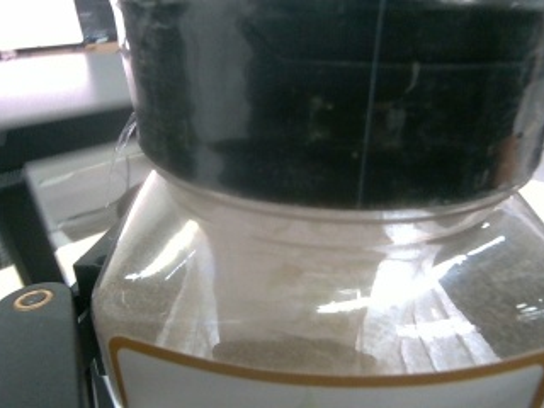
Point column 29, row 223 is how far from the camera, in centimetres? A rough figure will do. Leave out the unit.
13
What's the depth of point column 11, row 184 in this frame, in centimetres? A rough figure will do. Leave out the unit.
12
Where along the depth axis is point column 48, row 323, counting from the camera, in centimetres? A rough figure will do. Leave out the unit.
7
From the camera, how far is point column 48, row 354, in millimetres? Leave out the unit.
61
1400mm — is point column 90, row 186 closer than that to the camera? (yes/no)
no
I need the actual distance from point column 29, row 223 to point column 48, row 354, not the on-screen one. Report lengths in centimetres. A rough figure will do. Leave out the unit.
8
